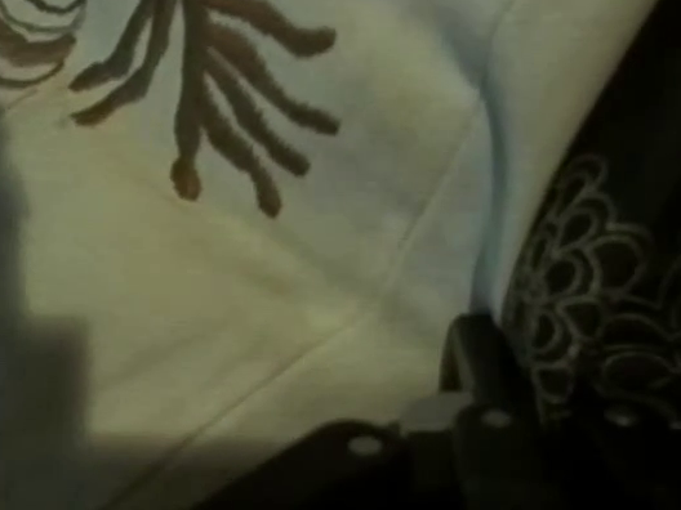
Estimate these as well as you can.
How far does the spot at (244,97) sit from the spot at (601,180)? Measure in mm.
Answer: Just about 61 mm.
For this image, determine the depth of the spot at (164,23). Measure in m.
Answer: Roughly 0.173 m.
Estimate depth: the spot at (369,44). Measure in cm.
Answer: Close to 15.1 cm.
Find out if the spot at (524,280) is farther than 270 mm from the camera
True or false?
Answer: False
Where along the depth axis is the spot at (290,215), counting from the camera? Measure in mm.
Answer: That's 162 mm.
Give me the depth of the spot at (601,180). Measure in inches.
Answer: Depth: 5.7 in.
